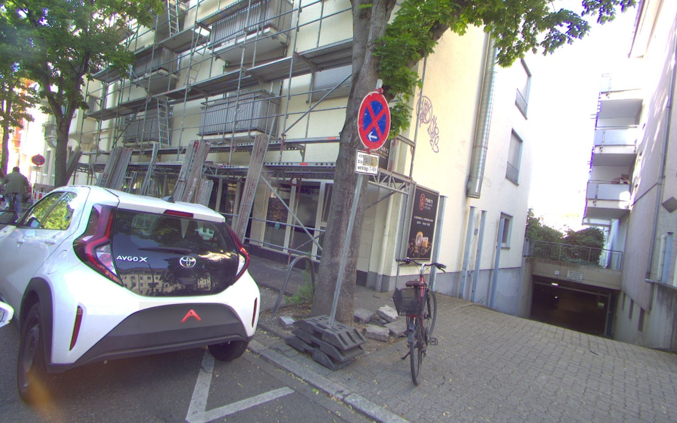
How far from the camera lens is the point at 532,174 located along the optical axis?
1657 cm

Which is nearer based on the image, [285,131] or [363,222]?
[363,222]

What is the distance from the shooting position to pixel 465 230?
10.5 m

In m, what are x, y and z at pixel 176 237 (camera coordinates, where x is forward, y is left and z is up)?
(3.27, 1.53, -0.15)

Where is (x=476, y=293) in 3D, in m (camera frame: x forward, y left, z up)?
(11.00, -4.31, -2.19)

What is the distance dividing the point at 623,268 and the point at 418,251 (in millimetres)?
16009

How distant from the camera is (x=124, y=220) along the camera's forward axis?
266 centimetres

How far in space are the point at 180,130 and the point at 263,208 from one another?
21.1ft

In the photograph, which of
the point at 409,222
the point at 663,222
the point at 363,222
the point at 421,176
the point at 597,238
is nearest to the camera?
the point at 363,222

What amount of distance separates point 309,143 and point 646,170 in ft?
48.6

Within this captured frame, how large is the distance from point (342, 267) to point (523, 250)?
15487 mm

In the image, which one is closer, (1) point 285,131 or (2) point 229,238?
(2) point 229,238

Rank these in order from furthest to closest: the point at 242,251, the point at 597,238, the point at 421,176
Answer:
the point at 597,238 → the point at 421,176 → the point at 242,251

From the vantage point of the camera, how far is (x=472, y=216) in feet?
33.4

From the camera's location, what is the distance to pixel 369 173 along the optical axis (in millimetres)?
3797

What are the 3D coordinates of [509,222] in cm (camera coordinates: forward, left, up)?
(1468, -715, -7)

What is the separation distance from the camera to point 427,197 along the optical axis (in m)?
7.77

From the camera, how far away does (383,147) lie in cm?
385

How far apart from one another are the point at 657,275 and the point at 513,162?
5889 mm

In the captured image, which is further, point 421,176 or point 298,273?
point 298,273

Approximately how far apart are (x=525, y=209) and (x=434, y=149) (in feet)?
33.2

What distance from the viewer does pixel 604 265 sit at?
21.9m

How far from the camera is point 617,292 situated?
18119 mm
